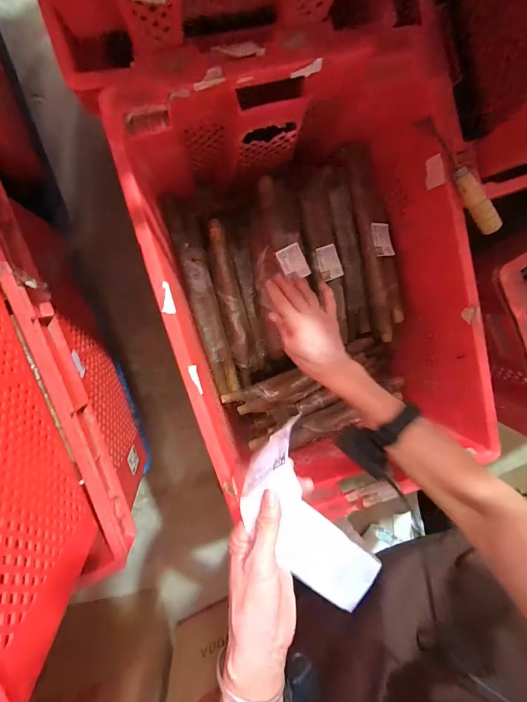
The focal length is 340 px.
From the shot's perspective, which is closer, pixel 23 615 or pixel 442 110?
pixel 23 615

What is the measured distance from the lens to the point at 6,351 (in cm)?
41.1

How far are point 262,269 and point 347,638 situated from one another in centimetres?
60.6

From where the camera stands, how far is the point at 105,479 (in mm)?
520

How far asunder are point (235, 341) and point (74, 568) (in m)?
0.391

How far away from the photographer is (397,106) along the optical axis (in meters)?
0.498

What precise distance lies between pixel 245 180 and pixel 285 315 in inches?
10.88

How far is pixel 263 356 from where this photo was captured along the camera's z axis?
671mm

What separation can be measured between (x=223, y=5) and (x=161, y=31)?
93 millimetres

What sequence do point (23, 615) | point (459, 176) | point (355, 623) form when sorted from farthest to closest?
point (355, 623) > point (459, 176) > point (23, 615)

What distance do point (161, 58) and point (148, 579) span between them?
1.143m

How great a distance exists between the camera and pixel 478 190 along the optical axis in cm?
45.1

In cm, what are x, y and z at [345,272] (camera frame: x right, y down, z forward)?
(15.5, -14.7, 63.7)

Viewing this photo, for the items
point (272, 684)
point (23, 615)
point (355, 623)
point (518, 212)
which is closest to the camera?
point (272, 684)

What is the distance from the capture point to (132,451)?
0.686 meters

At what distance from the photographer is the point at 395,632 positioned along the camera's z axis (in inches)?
18.94

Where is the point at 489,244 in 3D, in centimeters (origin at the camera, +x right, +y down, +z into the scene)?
(50.0, -23.6, 74.7)

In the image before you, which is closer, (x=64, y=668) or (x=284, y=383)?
(x=284, y=383)

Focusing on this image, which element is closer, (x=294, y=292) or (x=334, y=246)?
(x=294, y=292)

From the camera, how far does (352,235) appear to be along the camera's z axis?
1.998 ft

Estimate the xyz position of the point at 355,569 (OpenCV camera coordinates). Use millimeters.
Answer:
(100, 238, 367)

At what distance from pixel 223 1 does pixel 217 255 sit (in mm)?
312

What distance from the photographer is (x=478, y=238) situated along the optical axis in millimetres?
766
